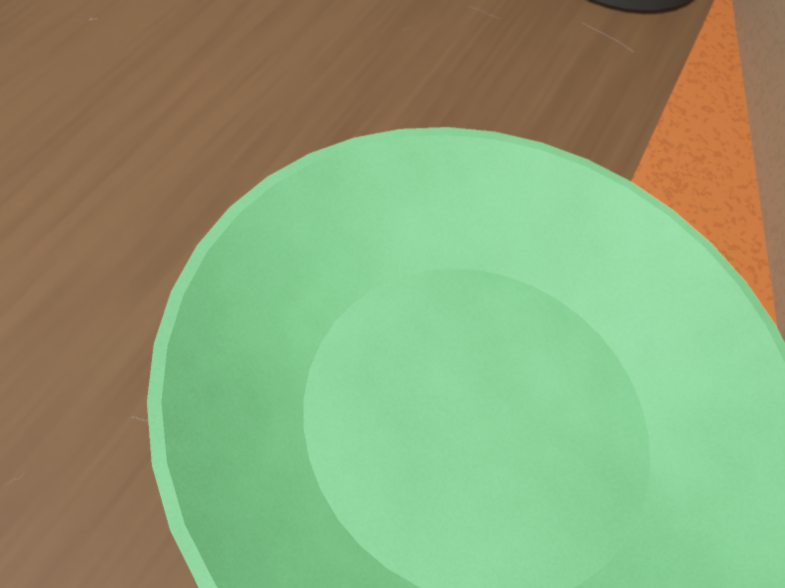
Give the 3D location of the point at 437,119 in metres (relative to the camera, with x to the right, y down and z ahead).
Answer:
(0.015, -0.059, 0.275)

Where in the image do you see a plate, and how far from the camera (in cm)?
[466,381], 21.8 cm

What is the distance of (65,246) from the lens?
223mm

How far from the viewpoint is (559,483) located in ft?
0.68

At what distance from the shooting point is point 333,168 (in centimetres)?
22.5

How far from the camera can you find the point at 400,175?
0.23 m

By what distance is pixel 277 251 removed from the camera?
21.4cm

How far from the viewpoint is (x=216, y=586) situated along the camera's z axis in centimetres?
16.1

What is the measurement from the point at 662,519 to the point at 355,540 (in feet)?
0.26

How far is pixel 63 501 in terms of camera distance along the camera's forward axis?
18.9 centimetres

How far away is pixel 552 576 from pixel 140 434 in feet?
0.35

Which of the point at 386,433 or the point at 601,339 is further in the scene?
the point at 601,339

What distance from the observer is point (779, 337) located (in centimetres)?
22.1

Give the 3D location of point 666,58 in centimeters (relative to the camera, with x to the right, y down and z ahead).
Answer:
(10.6, -9.1, 31.4)

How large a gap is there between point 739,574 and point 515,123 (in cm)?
15.8

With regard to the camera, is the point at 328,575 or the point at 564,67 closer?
the point at 328,575

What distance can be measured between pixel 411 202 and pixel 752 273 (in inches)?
4.55

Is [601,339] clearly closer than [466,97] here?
Yes
